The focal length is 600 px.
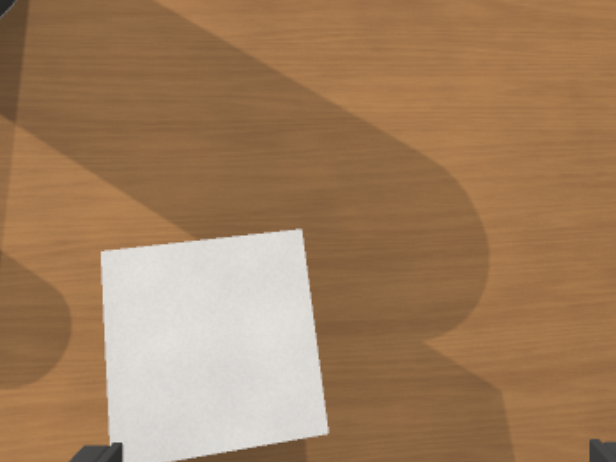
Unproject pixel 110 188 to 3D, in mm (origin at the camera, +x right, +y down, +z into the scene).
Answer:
(-70, -16, 214)

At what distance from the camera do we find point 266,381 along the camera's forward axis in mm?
158

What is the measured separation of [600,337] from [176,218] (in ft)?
0.539

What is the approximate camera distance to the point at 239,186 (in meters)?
0.220

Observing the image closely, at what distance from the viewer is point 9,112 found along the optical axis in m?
0.214

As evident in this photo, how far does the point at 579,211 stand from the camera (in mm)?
236

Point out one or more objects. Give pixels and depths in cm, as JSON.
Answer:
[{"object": "cube", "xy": [209, 347], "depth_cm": 15.8}]

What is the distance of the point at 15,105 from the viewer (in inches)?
8.46

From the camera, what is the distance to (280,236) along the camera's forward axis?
0.165 m

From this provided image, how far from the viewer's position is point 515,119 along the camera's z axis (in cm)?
24.0

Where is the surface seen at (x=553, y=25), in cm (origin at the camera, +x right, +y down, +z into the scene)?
(10.7, -8.9, 25.0)

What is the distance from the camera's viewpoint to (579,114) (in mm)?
244
